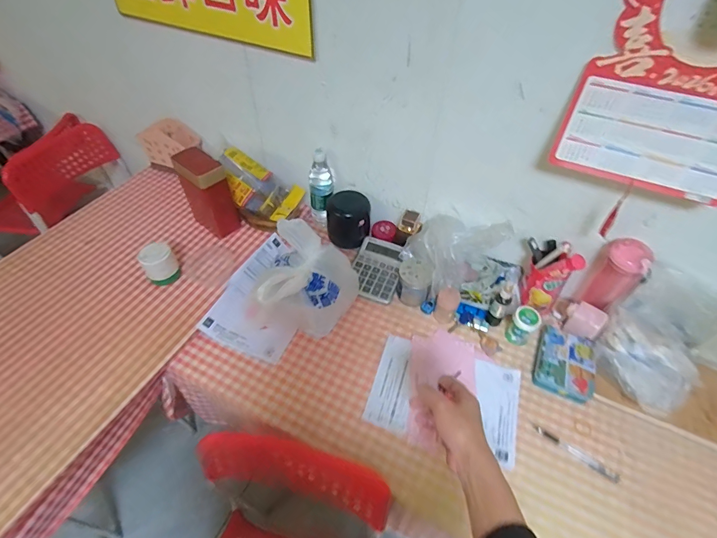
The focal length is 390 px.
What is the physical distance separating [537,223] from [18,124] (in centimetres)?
203.0

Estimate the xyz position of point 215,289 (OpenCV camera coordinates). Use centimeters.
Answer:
(-35.4, 5.1, 96.7)

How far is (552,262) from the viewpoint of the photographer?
33.95 inches

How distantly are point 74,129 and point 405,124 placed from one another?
1.310m

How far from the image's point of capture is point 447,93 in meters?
0.852

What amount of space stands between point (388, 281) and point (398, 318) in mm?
107

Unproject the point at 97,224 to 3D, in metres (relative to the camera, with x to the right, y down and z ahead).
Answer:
(-0.768, -0.132, 1.156)

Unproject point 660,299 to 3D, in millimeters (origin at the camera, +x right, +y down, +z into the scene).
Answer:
(663, 66, 862)

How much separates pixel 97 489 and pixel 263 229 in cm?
107.7

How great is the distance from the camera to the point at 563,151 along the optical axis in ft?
2.339

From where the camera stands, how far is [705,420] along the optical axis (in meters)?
0.787

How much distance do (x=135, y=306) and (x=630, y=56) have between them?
3.647ft

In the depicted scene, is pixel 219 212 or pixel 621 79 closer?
pixel 621 79

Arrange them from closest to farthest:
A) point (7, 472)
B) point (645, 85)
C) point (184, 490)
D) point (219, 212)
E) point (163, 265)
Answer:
point (645, 85) < point (7, 472) < point (163, 265) < point (219, 212) < point (184, 490)

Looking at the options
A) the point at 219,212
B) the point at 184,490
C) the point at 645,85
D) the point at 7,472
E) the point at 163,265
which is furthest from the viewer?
the point at 184,490

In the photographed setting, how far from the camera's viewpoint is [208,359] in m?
0.871

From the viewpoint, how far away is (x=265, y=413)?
789 mm

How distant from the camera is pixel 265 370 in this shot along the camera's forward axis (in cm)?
84.9

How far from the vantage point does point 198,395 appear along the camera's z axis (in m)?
0.894

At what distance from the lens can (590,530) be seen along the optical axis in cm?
66.5

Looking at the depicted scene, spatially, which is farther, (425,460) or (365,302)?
(365,302)

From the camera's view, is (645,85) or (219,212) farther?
(219,212)

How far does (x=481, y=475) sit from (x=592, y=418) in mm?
500
